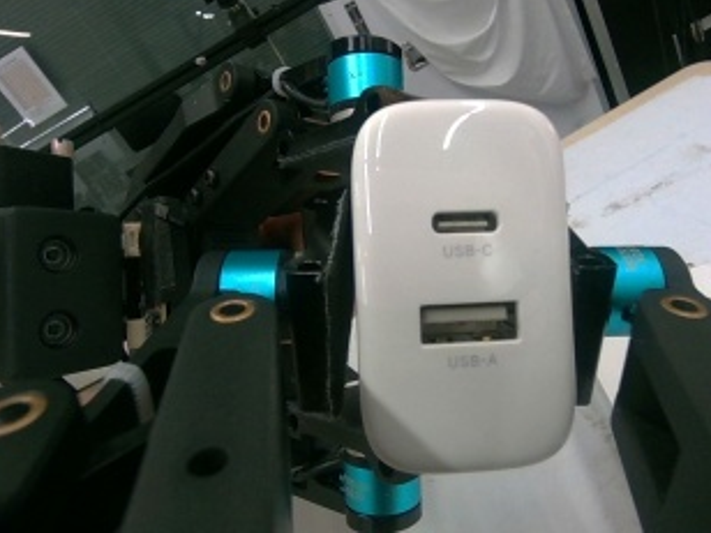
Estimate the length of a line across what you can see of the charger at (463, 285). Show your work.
Real span: about 5.5 cm
Edge pixels: (455, 99), (472, 470)
Span in the image = sqrt((472 - 455)^2 + (470 - 99)^2) = 371 px
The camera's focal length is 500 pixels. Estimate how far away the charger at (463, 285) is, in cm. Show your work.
Depth = focal length * real span / span in the image = 500 * 5.5 / 371 = 7.4 cm
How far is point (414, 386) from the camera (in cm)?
7.3
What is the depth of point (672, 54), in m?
1.691
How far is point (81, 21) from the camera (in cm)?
218.5
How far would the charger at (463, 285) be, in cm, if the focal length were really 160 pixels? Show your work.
Depth = focal length * real span / span in the image = 160 * 5.5 / 371 = 2.4 cm
